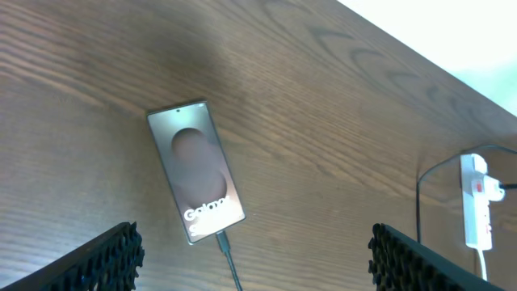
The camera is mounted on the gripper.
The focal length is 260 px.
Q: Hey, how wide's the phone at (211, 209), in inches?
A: My estimate is 2.9 in.
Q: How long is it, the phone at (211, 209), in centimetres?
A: It's 16.0 cm long.
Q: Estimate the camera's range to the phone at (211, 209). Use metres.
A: The phone at (211, 209) sits about 0.321 m away.
